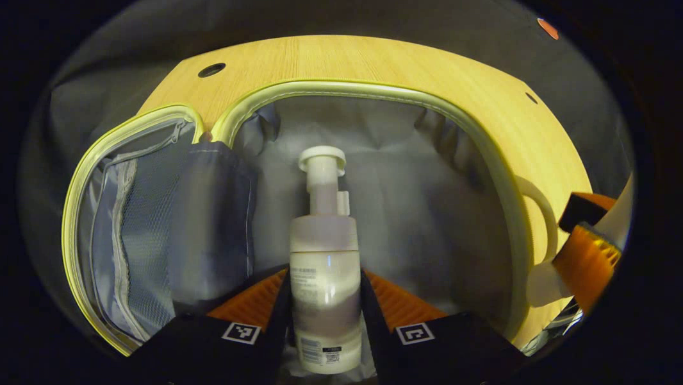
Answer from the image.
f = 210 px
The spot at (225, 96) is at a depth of 0.243 meters.
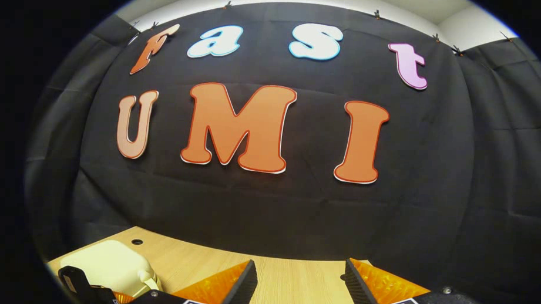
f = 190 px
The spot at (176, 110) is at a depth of 0.651 meters.
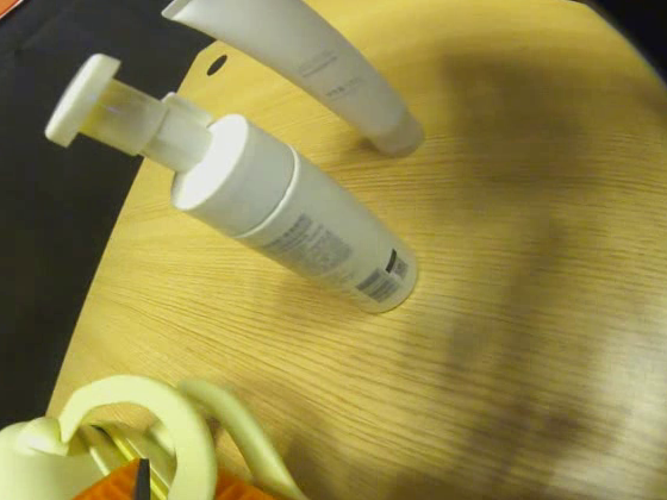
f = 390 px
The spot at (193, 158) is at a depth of 0.126 meters.
